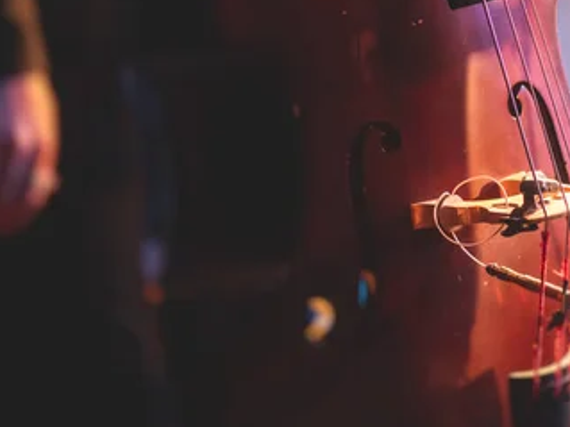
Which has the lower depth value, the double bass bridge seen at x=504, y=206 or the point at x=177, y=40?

The nearer to the camera, of the double bass bridge seen at x=504, y=206 and the point at x=177, y=40, is the double bass bridge seen at x=504, y=206.

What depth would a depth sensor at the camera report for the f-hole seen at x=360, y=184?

The z-distance from the camera to the f-hole seen at x=360, y=184 is 3.8 ft.

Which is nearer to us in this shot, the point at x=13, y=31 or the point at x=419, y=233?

Between the point at x=13, y=31 and the point at x=419, y=233, the one more in the foreground is the point at x=419, y=233.

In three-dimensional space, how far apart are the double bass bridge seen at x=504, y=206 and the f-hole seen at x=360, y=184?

The Euclidean distance from the double bass bridge seen at x=504, y=206 to the f-hole seen at x=360, y=184 measures 0.5 ft.

